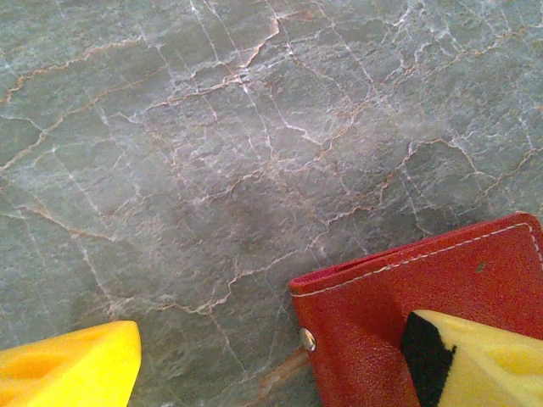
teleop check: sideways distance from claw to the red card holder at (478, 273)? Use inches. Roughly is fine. right: 2 in
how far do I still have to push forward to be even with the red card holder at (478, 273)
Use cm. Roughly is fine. 1 cm
